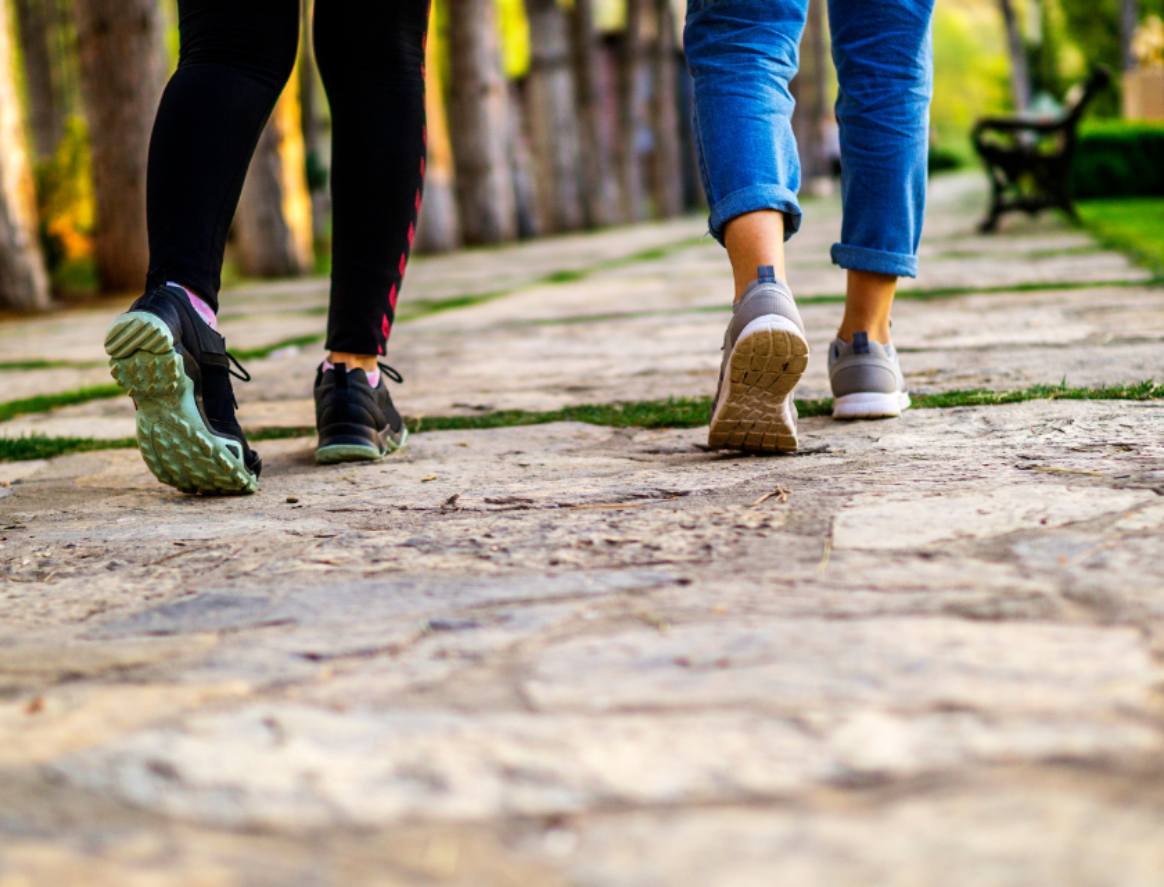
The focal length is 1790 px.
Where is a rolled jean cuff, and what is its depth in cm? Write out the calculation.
Location: (875, 261)
Edges: (833, 254), (916, 268)
Apparent span = sqrt((916 - 833)^2 + (268 - 254)^2) = 84 px
Physical span: about 12.0 cm
Depth = focal length * physical span / apparent span = 1790 * 12.0 / 84 = 255.7 cm
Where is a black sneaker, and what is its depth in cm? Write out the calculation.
Location: (180, 394)
Edges: (142, 297), (222, 491)
Apparent span = sqrt((222 - 142)^2 + (491 - 297)^2) = 210 px
Physical span: about 25.7 cm
Depth = focal length * physical span / apparent span = 1790 * 25.7 / 210 = 219.1 cm
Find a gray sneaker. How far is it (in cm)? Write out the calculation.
Location: (760, 372)
Edges: (748, 449), (771, 270)
Apparent span = sqrt((771 - 748)^2 + (449 - 270)^2) = 180 px
Physical span: about 22.3 cm
Depth = focal length * physical span / apparent span = 1790 * 22.3 / 180 = 221.8 cm
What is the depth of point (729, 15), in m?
2.347
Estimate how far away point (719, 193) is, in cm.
233.3
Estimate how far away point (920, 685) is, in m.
1.514
